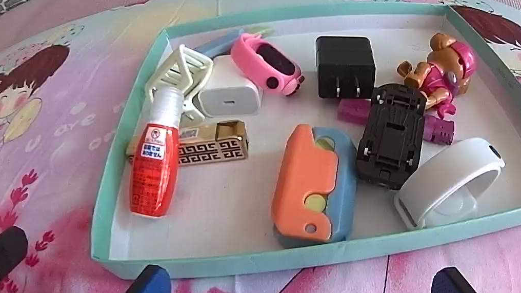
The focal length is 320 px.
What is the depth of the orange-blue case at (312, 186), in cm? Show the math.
Real size ≈ 4.0 cm
Endpoints: (276, 183), (355, 191)
Apparent size = √((355 - 276)² + (191 - 183)²) = 79 px
Distance = focal length · real size / apparent size = 320 · 4.0 / 79 = 16.2 cm
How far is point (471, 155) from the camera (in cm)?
13.2
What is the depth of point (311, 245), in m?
0.148
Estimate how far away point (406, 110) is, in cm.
17.9
